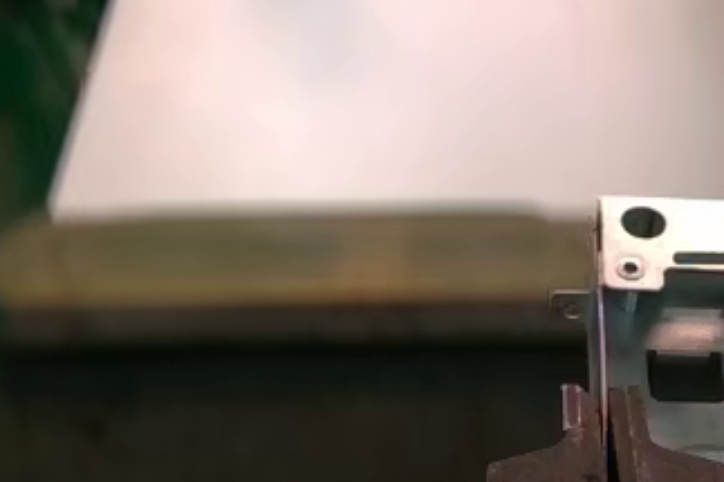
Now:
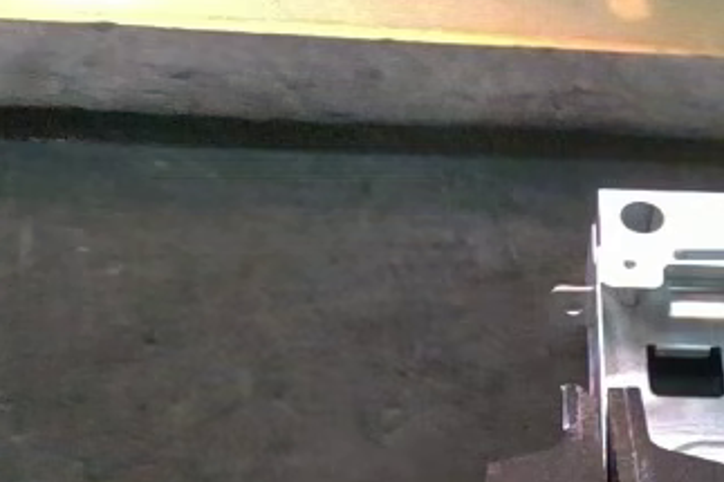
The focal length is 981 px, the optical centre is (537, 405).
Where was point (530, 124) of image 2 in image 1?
out of view
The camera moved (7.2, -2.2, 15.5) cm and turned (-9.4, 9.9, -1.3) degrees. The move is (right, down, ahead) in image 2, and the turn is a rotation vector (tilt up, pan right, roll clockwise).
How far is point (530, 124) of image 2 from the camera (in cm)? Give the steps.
Match in image 1: out of view, so can't triangulate
Depth ≈ 19.5 cm
